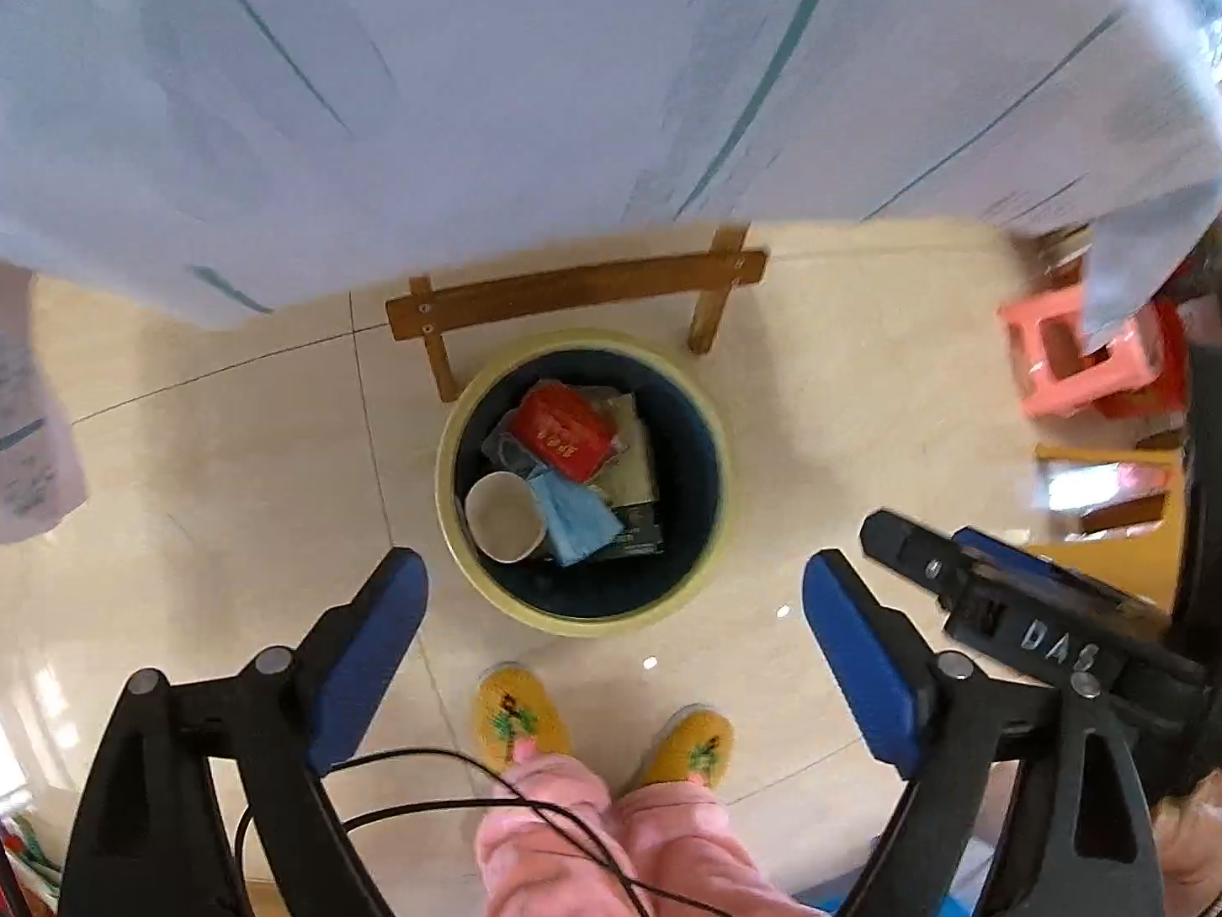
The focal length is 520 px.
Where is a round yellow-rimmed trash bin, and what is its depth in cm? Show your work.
Pixel: (594, 596)
Endpoints: (582, 329), (582, 636)
Span in pixels = 636 - 329 = 307 px
Physical span ≈ 24.0 cm
Depth = focal length * physical span / span in pixels = 520 * 24.0 / 307 = 40.7 cm
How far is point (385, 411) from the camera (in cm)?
60.1
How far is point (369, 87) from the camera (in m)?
0.063
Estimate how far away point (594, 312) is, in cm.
67.0
